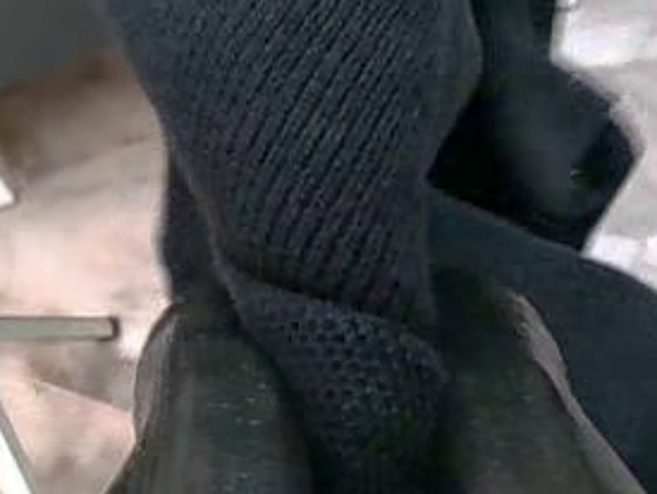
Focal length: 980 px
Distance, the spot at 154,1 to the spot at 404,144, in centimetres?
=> The distance is about 2.4 centimetres.
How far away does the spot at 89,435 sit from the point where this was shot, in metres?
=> Around 0.920 metres.
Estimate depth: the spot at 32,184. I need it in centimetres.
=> 118.0 centimetres.
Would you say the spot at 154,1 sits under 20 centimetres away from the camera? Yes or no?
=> yes
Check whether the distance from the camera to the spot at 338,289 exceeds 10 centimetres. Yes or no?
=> no
